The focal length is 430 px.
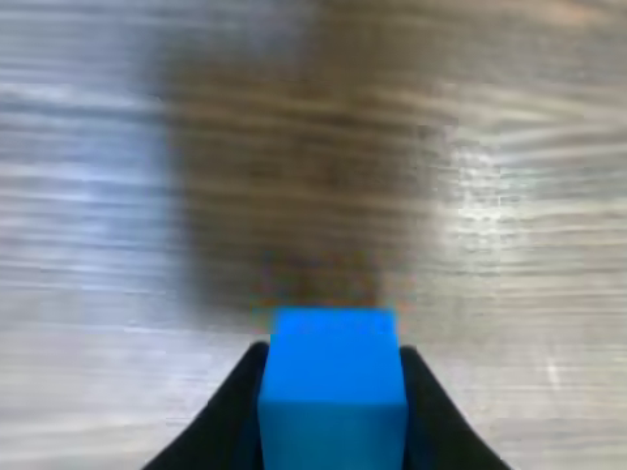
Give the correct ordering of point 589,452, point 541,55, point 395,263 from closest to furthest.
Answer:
point 541,55 < point 395,263 < point 589,452

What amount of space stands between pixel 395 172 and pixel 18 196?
0.278ft

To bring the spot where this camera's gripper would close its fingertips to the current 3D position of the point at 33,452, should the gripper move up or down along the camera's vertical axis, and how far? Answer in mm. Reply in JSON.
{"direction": "down", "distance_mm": 39}

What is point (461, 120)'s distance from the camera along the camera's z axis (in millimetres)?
87

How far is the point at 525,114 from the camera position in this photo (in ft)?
0.28

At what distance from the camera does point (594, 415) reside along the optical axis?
0.414 ft

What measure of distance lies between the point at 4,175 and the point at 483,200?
0.11 m

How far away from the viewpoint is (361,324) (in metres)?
0.09

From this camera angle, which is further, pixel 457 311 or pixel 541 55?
pixel 457 311

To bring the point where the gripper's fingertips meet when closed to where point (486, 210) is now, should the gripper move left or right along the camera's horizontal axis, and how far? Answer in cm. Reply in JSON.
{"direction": "right", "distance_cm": 3.5}

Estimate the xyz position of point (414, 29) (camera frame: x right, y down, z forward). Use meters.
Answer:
(0.019, -0.039, 0.080)

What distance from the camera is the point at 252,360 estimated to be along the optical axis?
0.08 meters

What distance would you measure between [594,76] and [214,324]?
104 millimetres

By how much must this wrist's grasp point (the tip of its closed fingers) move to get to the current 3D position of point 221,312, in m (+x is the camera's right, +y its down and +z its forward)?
(-0.028, -0.011, 0.013)

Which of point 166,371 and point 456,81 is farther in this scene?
point 166,371

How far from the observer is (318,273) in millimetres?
105

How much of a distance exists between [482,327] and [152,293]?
86 mm

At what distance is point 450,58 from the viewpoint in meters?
0.08

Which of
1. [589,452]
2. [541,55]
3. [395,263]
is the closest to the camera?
[541,55]

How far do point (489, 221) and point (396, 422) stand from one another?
0.05 metres

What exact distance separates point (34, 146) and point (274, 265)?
58 millimetres

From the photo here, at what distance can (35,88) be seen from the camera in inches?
3.45

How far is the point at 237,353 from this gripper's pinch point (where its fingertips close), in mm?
32

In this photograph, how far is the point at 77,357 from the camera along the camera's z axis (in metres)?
0.12

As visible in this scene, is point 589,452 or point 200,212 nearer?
point 200,212

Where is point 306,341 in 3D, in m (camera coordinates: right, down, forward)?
(-0.001, 0.021, 0.084)

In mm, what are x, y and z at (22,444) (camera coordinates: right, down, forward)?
(-93, 67, 139)
